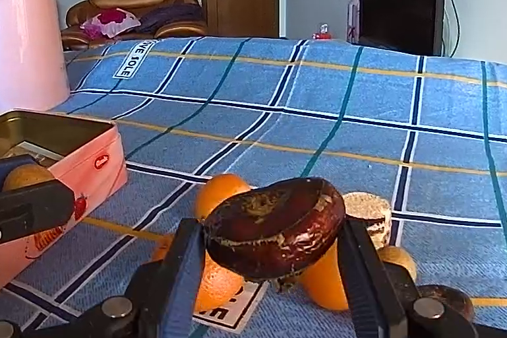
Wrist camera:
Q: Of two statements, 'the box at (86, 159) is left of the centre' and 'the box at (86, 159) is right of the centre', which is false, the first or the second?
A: the second
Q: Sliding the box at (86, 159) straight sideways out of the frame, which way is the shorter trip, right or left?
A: left
